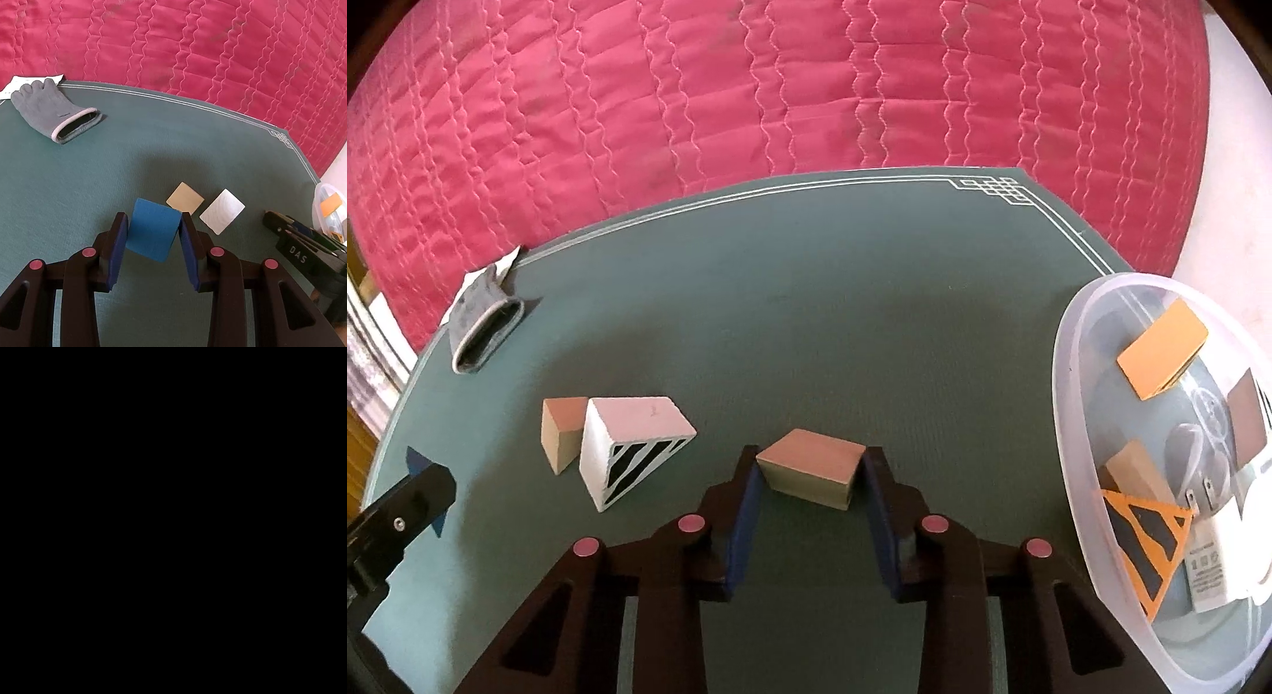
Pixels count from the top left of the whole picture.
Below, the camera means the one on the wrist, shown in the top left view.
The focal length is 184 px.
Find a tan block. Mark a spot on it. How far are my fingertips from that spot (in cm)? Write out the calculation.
Where the fingertips would meet: pixel (154, 216), depth ≈ 13.1 cm
Tan block: pixel (185, 198), depth ≈ 18.4 cm
Ahead = object depth - fingertip depth = 18.4 - 13.1 = 5.3 cm
Right of the fingertips ≈ 3.2 cm
Down from the fingertips ≈ -0.4 cm
Total distance = √(ahead² + right² + down²) = √(5.3² + 3.2² + (-0.4)²) = 6.2 cm
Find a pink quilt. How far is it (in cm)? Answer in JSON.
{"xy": [154, 19], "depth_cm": 28.5}
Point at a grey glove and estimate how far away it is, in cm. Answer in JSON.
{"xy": [55, 109], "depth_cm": 24.0}
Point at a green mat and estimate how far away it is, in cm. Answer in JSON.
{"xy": [34, 198], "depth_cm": 15.6}
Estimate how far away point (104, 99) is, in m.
0.318
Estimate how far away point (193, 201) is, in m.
0.182
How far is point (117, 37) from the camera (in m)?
0.307
